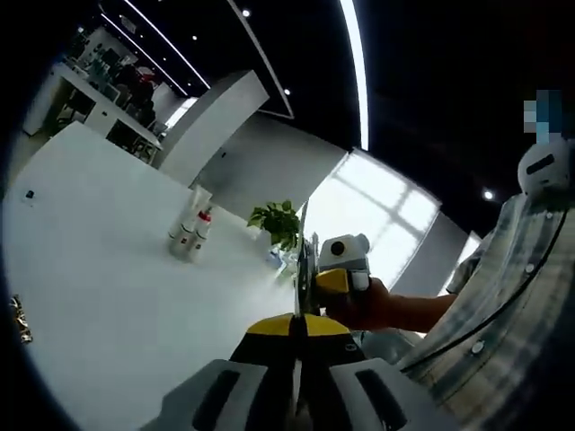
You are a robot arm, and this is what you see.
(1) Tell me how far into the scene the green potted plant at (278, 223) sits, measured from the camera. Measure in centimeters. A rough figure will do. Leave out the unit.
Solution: 123
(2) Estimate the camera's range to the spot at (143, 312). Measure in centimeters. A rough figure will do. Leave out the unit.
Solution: 20
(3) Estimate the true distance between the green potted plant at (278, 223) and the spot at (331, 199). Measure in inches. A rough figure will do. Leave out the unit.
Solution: 67
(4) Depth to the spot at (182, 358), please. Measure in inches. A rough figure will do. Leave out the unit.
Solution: 7
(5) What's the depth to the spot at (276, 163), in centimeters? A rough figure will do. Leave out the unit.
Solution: 309
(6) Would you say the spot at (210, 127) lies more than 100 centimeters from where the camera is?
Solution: yep
